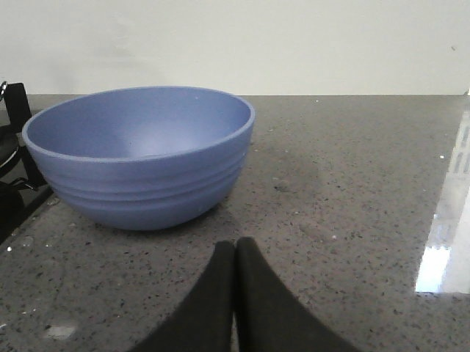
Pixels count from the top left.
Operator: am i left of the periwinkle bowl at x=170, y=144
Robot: Nope
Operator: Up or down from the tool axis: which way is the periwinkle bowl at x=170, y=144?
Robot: down
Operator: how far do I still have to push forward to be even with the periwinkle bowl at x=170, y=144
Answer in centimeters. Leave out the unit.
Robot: 20.9
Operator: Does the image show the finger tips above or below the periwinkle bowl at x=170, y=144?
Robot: Below
